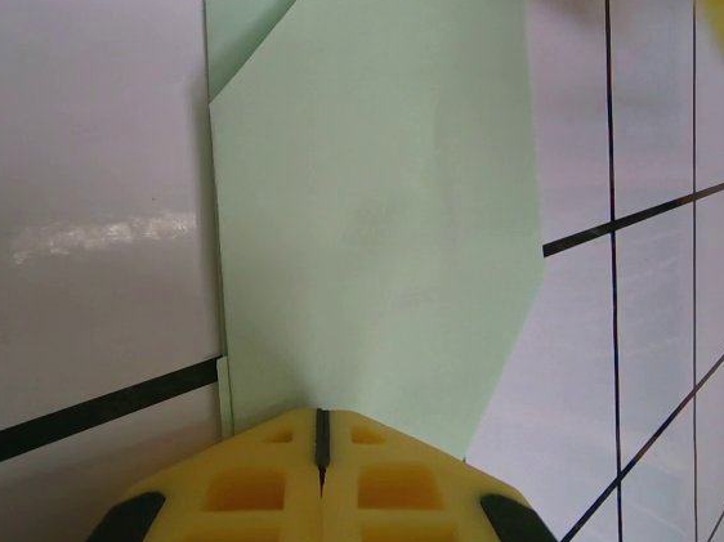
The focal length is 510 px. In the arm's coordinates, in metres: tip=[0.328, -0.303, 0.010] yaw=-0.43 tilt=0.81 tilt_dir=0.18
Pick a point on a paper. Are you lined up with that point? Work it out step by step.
Paper: pixel (376, 196)
Spot straight below the gripper: (308, 430)
Offset right in the image ≈ 0.017 m
Offset up in the image ≈ 0.044 m
Image right, in the arm's axes = (cos(yaw), sin(yaw)) = (cos(-0.43), sin(-0.43)) = (0.909, -0.417)
Image up, in the arm's axes = (-sin(yaw), cos(yaw)) = (0.417, 0.909)
Move = offset right × image right + offset up × image up = 0.017 × (0.909, -0.417) + 0.044 × (0.417, 0.909) = (0.034, 0.033) m
New position = tip + move = (0.328, -0.303) + (0.034, 0.033) = (0.362, -0.270) m
Length of the move = √(0.034² + 0.033²) = 0.047 m
Lined up (within 0.02 m)? 0.047 ≥ 0.02, so no
